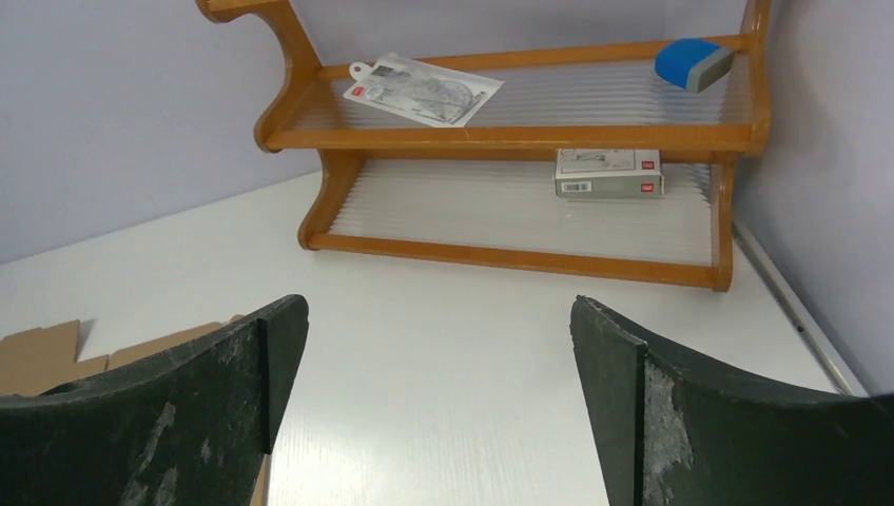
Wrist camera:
The off-center distance of the box near 597,173 from the gripper centerline is 16.2 cm to the right.
Ignoring sideways offset, the box near 597,173 is ahead of the fingertips along the tool axis by 31.3 cm.
